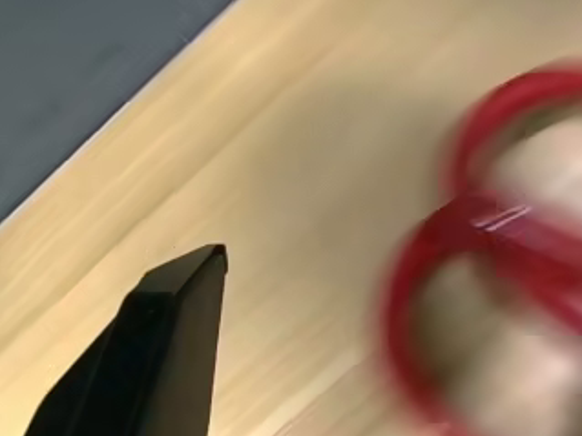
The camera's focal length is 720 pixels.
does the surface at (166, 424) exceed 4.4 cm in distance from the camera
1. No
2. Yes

2. Yes

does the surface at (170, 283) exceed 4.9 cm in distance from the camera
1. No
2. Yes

2. Yes

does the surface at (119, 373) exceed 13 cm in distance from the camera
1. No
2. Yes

1. No

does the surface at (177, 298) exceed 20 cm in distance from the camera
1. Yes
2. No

2. No

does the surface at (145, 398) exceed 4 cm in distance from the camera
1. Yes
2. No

1. Yes

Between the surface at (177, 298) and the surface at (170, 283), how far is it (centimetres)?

0.5 cm

